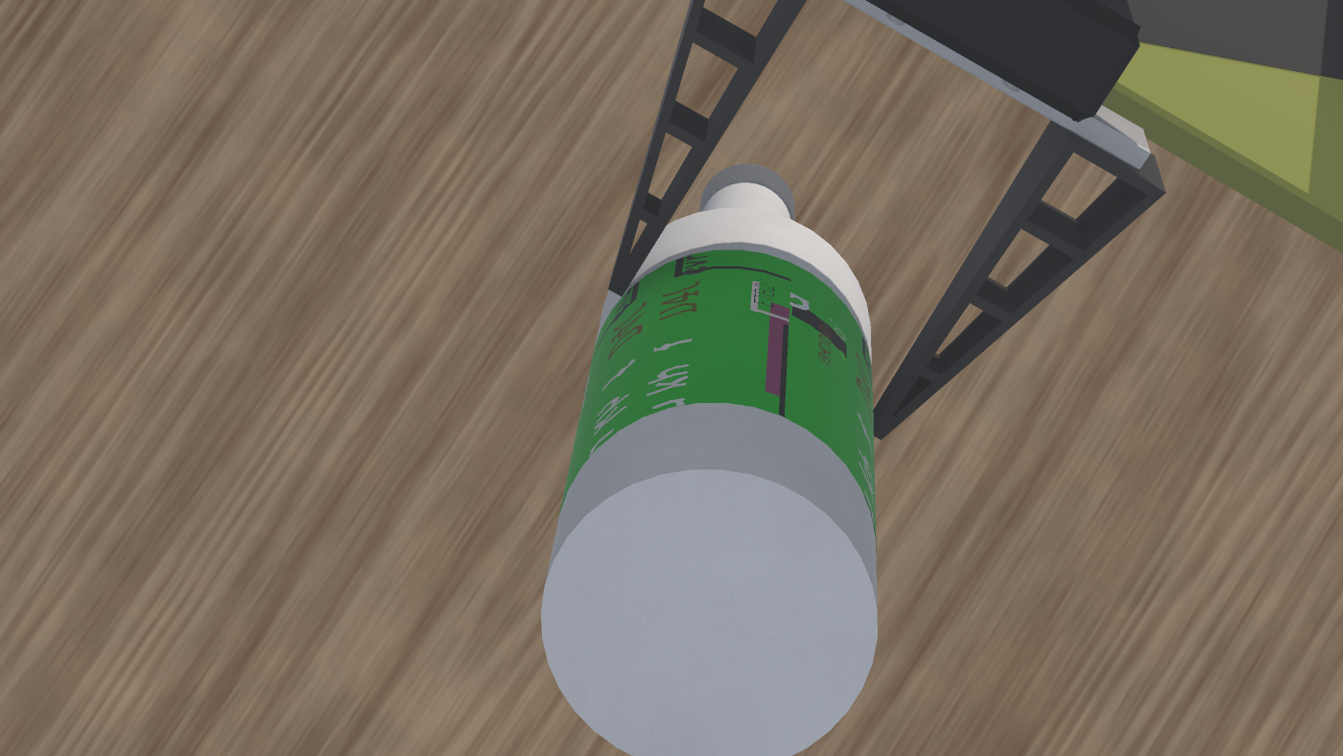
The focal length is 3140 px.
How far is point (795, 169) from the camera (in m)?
1.774
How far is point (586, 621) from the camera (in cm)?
70.9
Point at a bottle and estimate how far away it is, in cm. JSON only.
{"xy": [721, 491], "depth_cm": 69.5}
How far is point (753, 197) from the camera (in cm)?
95.2
